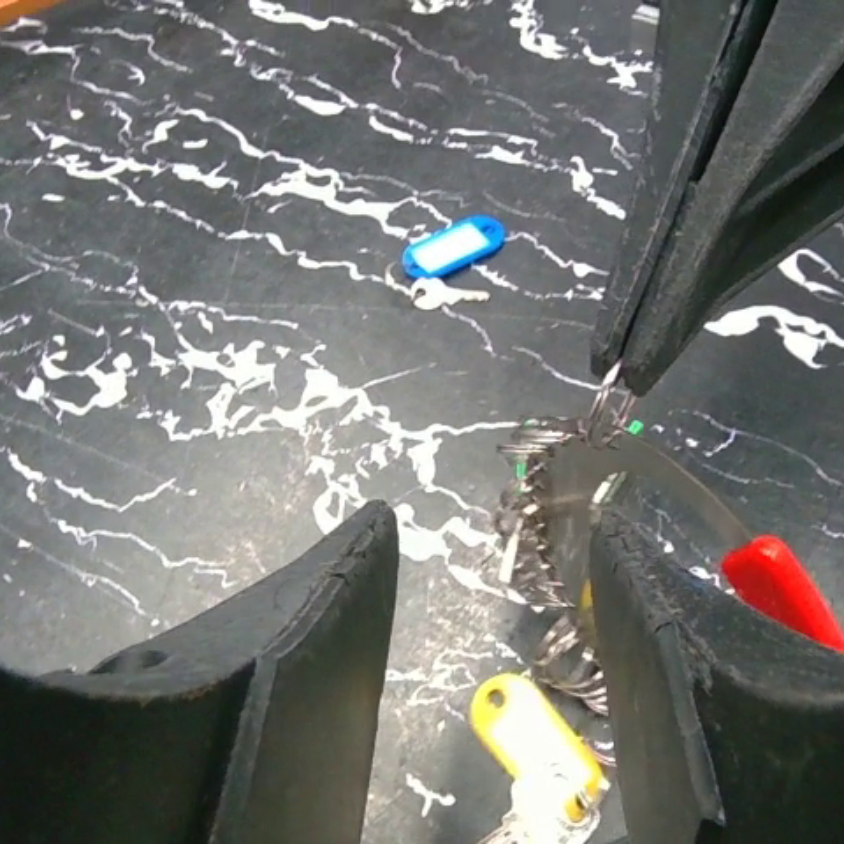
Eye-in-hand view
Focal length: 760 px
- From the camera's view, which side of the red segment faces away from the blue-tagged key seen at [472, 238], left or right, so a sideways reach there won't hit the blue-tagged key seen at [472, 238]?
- Right
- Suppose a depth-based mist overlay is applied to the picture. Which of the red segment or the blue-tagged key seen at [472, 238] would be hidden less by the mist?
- The red segment
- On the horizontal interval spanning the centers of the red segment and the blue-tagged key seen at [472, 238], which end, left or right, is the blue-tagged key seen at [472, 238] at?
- Left
